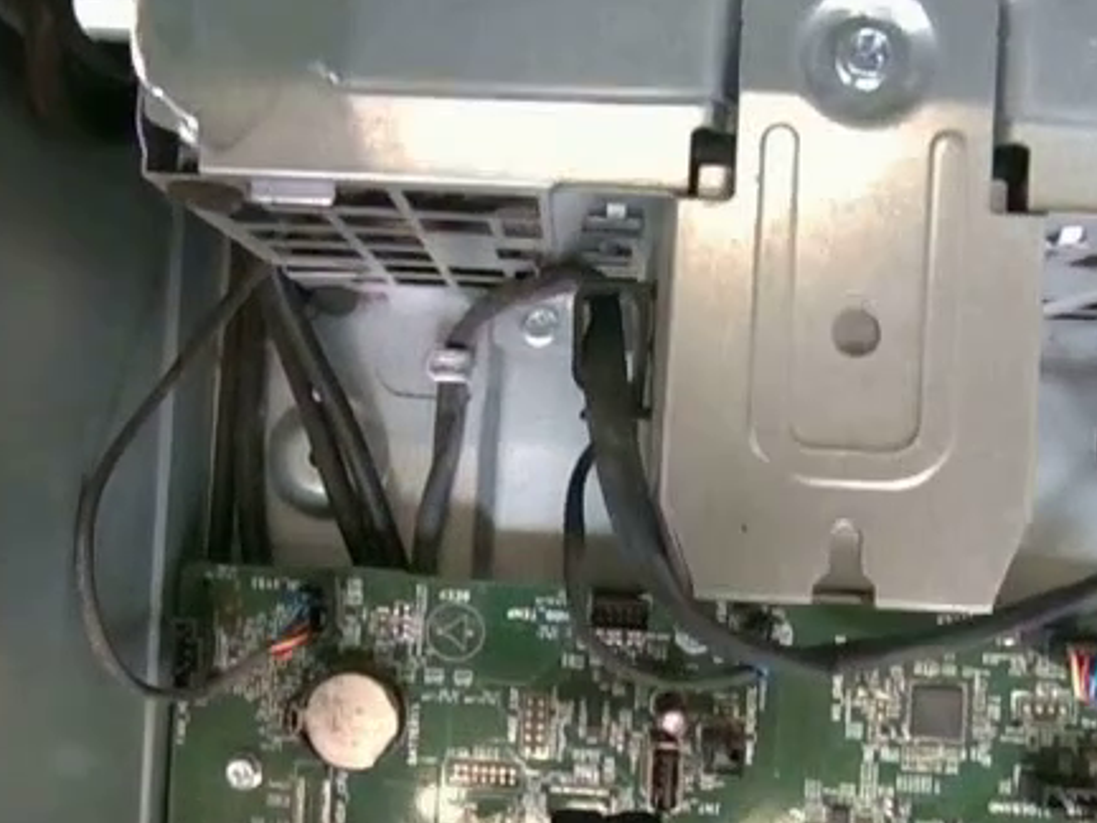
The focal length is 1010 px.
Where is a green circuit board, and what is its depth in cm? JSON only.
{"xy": [882, 796], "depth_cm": 21.1}
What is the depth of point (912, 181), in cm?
13.1
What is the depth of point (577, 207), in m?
0.143
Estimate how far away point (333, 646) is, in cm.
21.5
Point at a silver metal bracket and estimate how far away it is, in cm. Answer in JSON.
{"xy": [849, 303], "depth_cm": 13.1}
